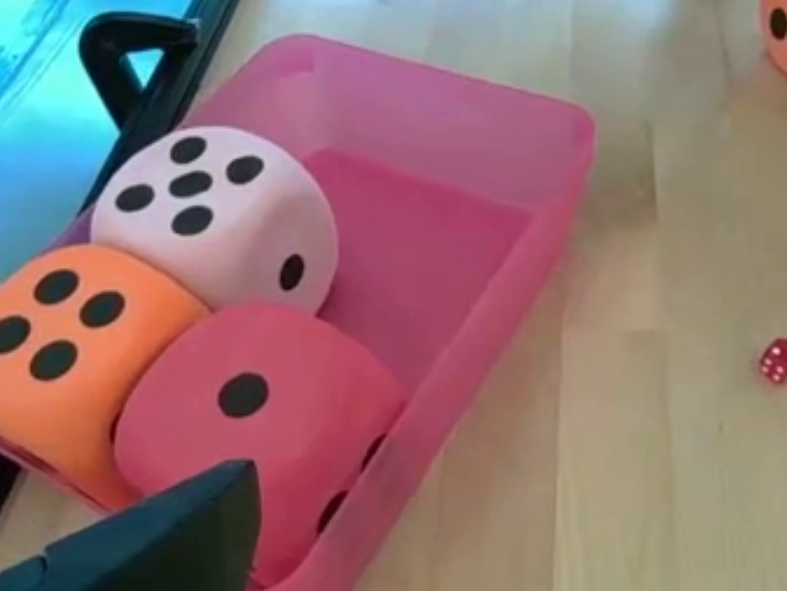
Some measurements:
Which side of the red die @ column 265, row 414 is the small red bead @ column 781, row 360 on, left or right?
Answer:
right
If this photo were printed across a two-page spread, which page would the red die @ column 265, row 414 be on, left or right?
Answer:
left
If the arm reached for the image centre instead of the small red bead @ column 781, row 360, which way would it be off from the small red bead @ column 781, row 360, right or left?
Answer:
left
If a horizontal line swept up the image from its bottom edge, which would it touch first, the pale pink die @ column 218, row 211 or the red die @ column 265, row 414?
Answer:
the red die
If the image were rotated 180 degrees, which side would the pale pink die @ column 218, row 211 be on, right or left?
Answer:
right
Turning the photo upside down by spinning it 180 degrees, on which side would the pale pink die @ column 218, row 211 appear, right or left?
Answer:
right
